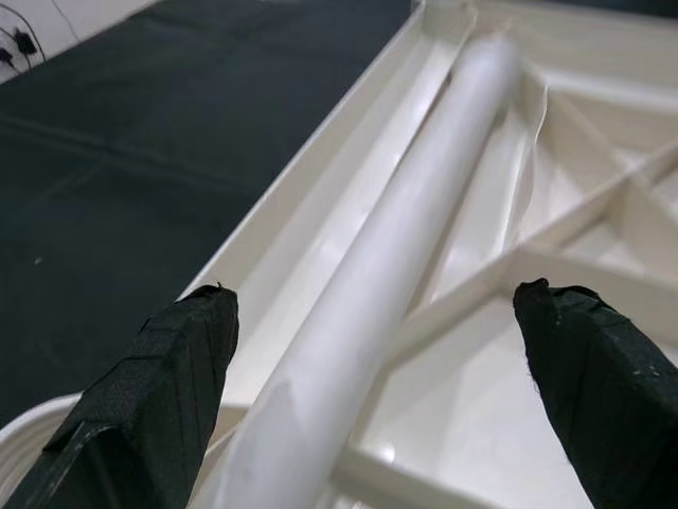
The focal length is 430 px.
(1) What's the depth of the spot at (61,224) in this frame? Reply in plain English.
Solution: Depth: 24.9 centimetres.
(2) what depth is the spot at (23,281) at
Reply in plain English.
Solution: Roughly 21.9 centimetres.
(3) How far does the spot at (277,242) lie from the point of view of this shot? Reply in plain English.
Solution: Depth: 22.2 centimetres.
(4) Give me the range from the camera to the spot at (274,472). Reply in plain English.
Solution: 11.5 centimetres.
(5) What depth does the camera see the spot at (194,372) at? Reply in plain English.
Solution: Depth: 7.7 centimetres.
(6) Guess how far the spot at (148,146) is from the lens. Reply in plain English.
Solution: Looks like 30.4 centimetres.
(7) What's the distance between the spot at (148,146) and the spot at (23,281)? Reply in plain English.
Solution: Estimated: 12.6 centimetres.
